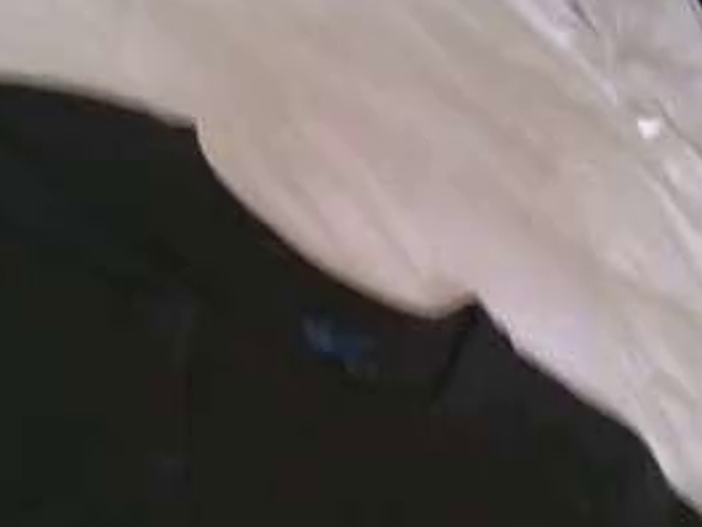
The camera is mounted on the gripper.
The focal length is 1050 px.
Where along the depth axis is the surface at (285,19), counting from the camera?
25.9 in.
distance from the surface at (331,453) to the surface at (604,467)?
8.0 in.
Guess how far the surface at (166,435) is from the lens.
12.2 in.
What depth would a depth sensor at the camera report for the surface at (376,342)?
17.6 in.
Out of the surface at (604,467) and the surface at (240,357), which one is the farther away?
The surface at (604,467).
From the camera's point of view, is the surface at (331,453) or the surface at (426,187) farther away?
The surface at (426,187).
